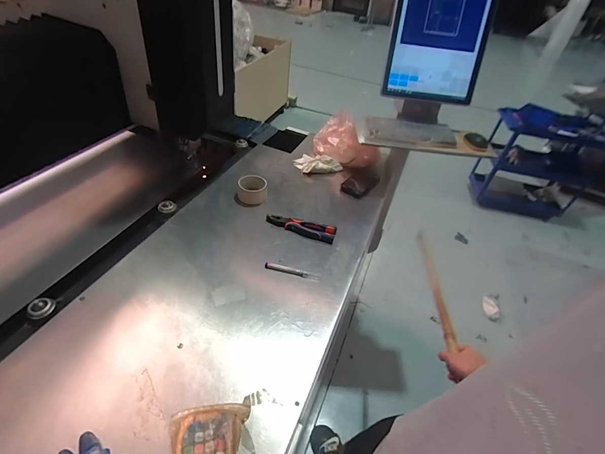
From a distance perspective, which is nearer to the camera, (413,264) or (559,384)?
(559,384)

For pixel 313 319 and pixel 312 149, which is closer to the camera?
pixel 313 319

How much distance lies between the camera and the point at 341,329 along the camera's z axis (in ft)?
5.343

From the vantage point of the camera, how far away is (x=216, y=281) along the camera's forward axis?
2.432 feet

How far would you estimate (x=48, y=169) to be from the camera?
2.556ft

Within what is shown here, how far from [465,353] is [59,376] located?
768 millimetres

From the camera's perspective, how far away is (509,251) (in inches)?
76.32

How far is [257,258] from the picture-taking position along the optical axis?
80.3 centimetres

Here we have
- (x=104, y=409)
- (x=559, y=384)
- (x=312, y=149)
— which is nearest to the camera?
(x=559, y=384)

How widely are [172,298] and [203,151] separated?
2.102 ft

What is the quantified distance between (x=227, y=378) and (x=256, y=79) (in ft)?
7.305

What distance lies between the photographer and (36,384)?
21.65 inches

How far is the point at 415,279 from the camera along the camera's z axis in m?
1.815

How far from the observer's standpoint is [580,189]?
2.077m

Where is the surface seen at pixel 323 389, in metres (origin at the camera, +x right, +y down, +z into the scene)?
(0.088, 0.699, 1.422)

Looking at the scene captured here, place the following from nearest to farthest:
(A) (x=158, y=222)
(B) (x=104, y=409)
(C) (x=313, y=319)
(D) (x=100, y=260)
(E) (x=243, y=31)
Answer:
(B) (x=104, y=409), (C) (x=313, y=319), (D) (x=100, y=260), (A) (x=158, y=222), (E) (x=243, y=31)

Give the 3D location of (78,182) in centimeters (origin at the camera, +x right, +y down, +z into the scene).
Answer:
(-68.9, -13.7, 101.8)

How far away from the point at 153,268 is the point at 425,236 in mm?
1639

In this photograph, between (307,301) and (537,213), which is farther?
(537,213)

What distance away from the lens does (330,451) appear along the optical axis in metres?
1.202

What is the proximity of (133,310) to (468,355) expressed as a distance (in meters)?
0.695

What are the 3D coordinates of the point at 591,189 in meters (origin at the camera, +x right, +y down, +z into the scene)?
(1.798, -0.232, 2.063)

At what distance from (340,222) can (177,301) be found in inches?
19.04
